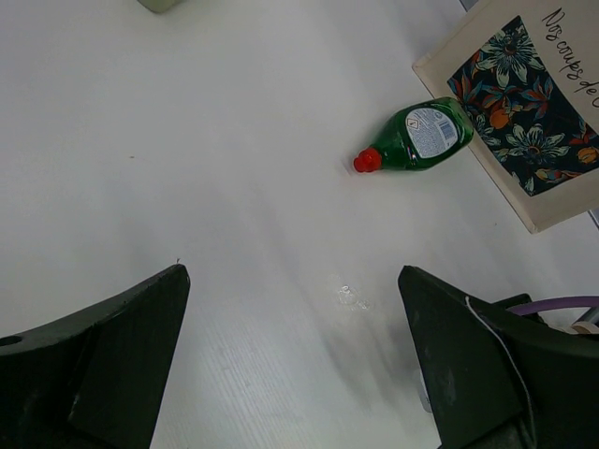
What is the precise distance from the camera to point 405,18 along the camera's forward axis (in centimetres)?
64.4

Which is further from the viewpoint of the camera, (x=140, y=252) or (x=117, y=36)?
(x=117, y=36)

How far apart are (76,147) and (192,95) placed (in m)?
0.14

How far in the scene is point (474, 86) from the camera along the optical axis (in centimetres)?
55.0

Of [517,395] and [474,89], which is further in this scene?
[474,89]

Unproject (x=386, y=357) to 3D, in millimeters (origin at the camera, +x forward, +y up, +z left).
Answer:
(418, -149, -98)

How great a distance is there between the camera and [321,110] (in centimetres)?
50.1

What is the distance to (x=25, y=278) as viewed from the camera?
12.40 inches

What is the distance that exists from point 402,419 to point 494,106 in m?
0.45

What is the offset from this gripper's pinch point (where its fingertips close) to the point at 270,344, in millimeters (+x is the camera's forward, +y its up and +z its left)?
(226, -101, 29)

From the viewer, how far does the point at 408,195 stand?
510 mm

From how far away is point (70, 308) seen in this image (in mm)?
320

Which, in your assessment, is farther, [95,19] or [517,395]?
[95,19]

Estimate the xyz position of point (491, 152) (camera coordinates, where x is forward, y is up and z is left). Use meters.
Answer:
(0.575, 0.121, -0.303)

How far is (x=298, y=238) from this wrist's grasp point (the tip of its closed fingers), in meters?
0.28

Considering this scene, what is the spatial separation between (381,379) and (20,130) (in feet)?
1.49

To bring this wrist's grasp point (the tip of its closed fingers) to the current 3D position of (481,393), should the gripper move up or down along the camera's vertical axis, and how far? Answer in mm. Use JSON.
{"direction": "down", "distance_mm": 19}

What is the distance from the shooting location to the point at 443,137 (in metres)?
0.51

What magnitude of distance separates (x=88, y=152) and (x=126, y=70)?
11.3 cm

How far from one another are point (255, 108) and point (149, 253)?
225mm

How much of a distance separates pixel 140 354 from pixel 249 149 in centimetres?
36.0

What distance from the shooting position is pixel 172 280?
0.13 metres

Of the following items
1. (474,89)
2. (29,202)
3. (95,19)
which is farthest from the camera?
(474,89)

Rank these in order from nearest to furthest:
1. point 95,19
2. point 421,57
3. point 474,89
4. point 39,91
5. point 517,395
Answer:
point 517,395 < point 39,91 < point 95,19 < point 474,89 < point 421,57

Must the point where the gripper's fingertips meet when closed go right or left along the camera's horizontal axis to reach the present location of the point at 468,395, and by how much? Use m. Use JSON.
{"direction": "right", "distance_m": 0.044}

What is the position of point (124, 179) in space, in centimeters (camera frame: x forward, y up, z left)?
(37.3, 5.0, 18.1)

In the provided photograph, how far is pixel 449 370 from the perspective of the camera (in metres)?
0.10
